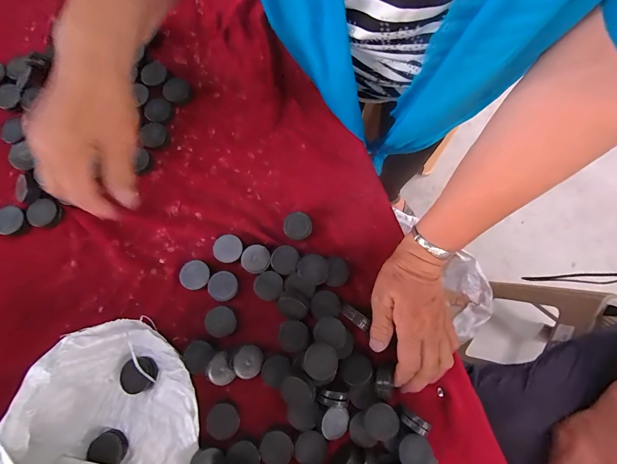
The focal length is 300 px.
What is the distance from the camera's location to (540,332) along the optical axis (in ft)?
3.521

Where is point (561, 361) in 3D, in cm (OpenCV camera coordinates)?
(37.4, 19.1, 43.9)

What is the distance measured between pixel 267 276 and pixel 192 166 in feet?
0.556

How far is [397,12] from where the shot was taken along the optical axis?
20.7 cm

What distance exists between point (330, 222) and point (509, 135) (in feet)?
0.630

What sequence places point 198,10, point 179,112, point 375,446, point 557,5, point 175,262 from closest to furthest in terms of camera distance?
1. point 557,5
2. point 375,446
3. point 175,262
4. point 179,112
5. point 198,10

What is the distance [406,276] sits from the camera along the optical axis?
11.93 inches

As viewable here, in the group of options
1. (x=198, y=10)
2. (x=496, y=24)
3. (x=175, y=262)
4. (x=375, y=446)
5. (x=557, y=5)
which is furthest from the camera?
(x=198, y=10)

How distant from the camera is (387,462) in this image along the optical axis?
28.3 cm

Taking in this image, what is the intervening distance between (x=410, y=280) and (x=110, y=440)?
1.125 feet

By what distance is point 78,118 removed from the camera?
22.7 cm

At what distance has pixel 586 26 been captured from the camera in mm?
192

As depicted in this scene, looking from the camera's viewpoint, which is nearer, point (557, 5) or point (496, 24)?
point (557, 5)

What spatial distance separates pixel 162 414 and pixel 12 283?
225mm

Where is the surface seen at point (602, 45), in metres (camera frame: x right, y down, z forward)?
(0.186, -0.118, 0.187)

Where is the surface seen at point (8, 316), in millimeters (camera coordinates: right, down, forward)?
(-330, 93, 325)

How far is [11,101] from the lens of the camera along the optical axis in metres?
0.364

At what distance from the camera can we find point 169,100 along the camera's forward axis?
14.89 inches

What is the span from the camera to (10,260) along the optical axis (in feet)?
1.089

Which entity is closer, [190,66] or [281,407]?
[281,407]

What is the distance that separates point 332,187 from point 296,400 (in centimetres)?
23.8

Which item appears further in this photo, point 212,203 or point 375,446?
point 212,203

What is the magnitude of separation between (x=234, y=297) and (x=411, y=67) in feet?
0.950
